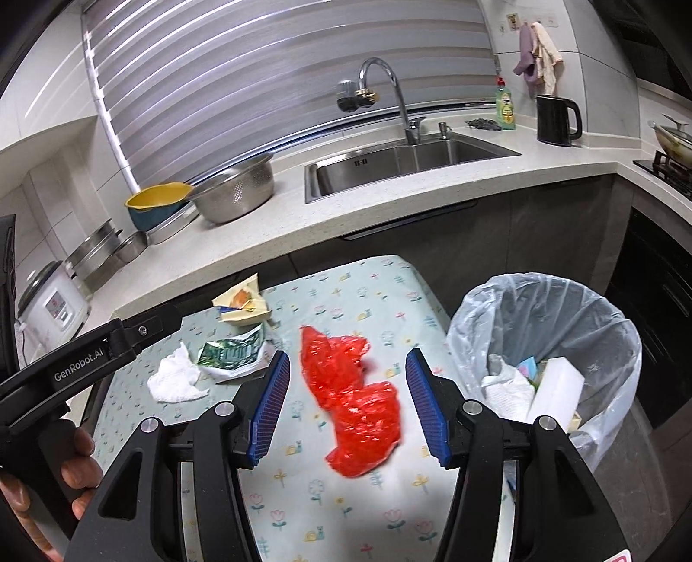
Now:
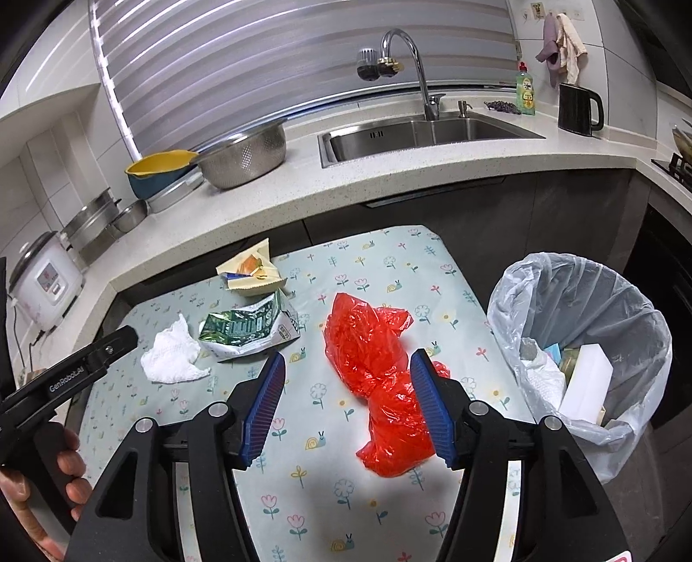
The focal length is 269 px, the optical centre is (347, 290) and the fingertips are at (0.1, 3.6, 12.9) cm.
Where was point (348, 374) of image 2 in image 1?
[315, 392]
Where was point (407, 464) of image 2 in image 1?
[364, 466]
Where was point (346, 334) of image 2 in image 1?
[311, 360]
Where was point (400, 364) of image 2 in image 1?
[356, 383]
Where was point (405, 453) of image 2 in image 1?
[361, 457]
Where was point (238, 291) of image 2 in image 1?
[231, 322]
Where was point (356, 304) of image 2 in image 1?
[316, 335]
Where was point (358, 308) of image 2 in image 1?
[318, 339]
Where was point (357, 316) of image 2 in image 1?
[317, 345]
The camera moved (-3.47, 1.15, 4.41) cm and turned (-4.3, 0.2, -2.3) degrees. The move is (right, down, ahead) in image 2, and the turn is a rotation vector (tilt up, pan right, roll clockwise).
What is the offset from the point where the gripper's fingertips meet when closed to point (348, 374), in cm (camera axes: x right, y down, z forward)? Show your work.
Same point in image 1: (315, 392)
Lens distortion: small
Corrected for the turn = (315, 392) rotated by (4.3, -0.2, 2.3) degrees = (311, 368)
Shift in x = 311 − 348 = -37 px
Pixels from centre = 311 − 347 = -36 px
Depth = (focal length × move right − pixels from centre × move ahead) ÷ shift = (269 × (-3.47) − (-36) × 4.41) ÷ (-37) = (-933.43 − (-158.76)) ÷ (-37) = -774.67 ÷ (-37) = 20.9 cm
Right of the camera ≈ 0.1 cm
Down from the camera ≈ 6.8 cm
Offset = (right, down, depth) − fingertips = (0.1, 6.8, 20.9) − (0.1, 3.6, 12.9) = (0.0, 3.2, 8.0) cm
Would closing now pinch that exact spot? no
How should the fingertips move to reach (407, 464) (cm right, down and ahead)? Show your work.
Same point in image 1: (364, 466)
Lens distortion: too large to triangulate
Depth ≈ 15.3 cm
Right of the camera ≈ 4.1 cm
Down from the camera ≈ 11.9 cm
Offset = (right, down, depth) − fingertips = (4.1, 11.9, 15.3) − (0.1, 3.6, 12.9) = (4.0, 8.3, 2.4) cm
Would closing now pinch that exact spot? no
